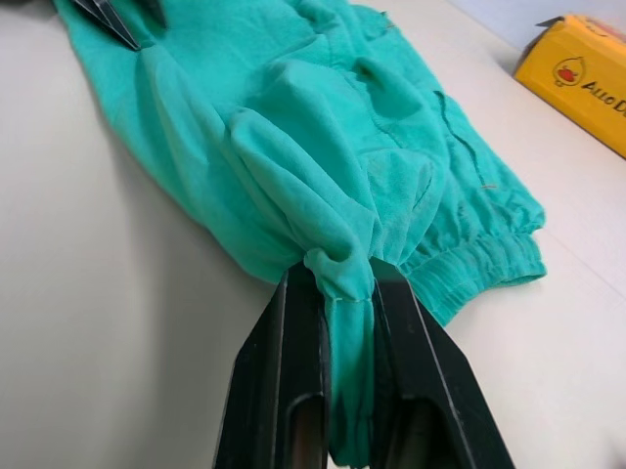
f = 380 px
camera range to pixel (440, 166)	8.0 inches
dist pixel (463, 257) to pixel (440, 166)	2.1 inches
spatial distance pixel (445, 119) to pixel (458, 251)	5.5 inches
